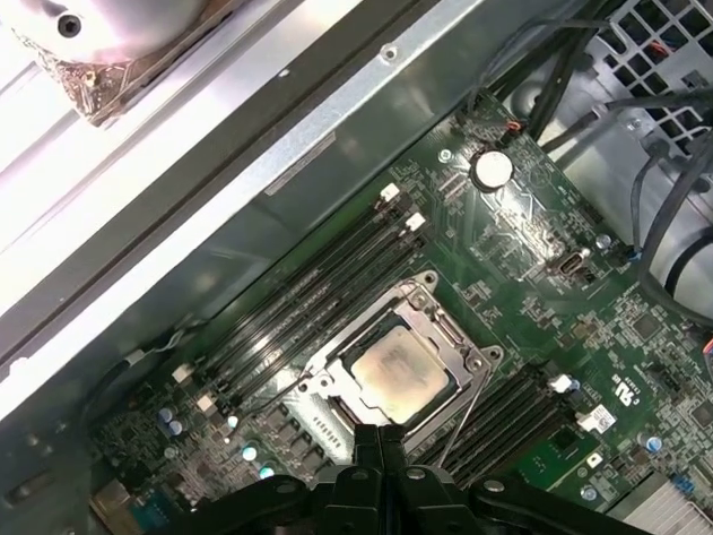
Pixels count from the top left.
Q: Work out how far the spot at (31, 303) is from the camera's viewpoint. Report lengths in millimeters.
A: 104mm
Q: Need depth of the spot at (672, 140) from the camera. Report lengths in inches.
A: 10in
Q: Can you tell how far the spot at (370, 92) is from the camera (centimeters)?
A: 11cm
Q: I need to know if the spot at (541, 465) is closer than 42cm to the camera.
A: yes
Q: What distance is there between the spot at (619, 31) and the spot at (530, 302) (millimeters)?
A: 150mm
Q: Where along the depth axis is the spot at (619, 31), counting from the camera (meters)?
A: 0.24m
